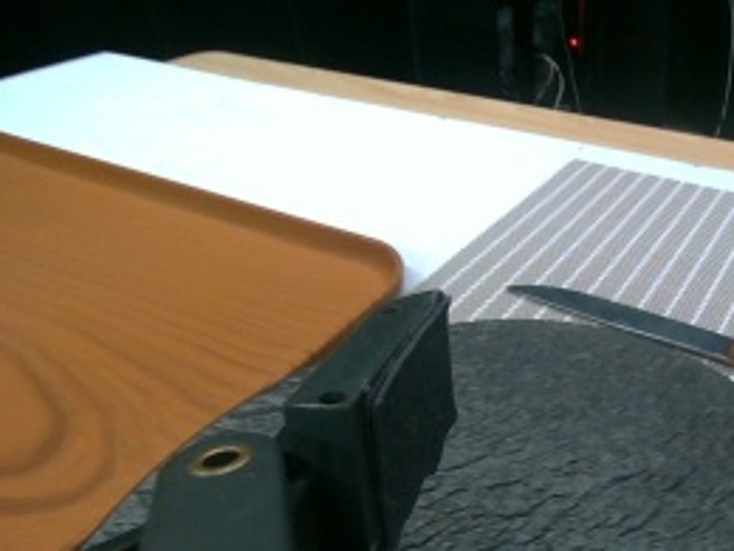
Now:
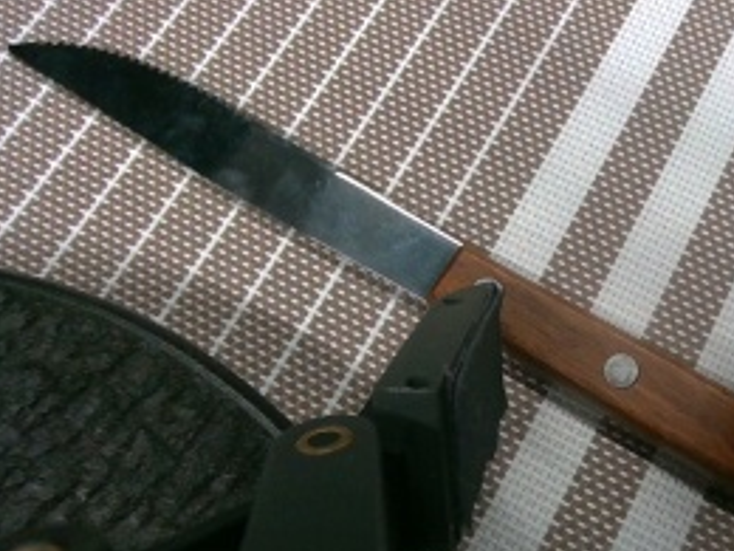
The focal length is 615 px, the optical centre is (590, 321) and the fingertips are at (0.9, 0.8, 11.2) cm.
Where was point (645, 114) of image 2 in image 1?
out of view
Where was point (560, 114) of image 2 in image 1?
out of view
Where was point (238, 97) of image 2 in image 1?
[612, 297]
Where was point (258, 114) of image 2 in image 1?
[624, 302]
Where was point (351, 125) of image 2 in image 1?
[668, 303]
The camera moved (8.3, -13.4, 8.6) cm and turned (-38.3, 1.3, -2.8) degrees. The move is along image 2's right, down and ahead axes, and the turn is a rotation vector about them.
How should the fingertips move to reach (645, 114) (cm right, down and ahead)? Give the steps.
Match in image 1: out of view, so can't triangulate
Depth by eye ≈ 12.6 cm
Right of the camera = (x − centre x) × depth / focal length = (645 − 590) × 12.6 / 615 = 1.1 cm
Down from the camera = (y − centre y) × depth / focal length = (114 − 321) × 12.6 / 615 = -4.2 cm
From the fingertips = (right, down, depth) − fingertips = (1.1, -4.2, 12.6) − (0.9, 0.8, 11.2) = (0.2, -5.0, 1.4) cm
Between the fingers? no
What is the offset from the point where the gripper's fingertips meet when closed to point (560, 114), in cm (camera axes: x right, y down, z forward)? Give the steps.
Match in image 1: out of view, so can't triangulate
Depth by eye ≈ 12.6 cm
Right of the camera = (x − centre x) × depth / focal length = (560 − 590) × 12.6 / 615 = -0.6 cm
Down from the camera = (y − centre y) × depth / focal length = (114 − 321) × 12.6 / 615 = -4.2 cm
From the fingertips = (right, down, depth) − fingertips = (-0.6, -4.2, 12.6) − (0.9, 0.8, 11.2) = (-1.5, -5.0, 1.4) cm
Between the fingers? no
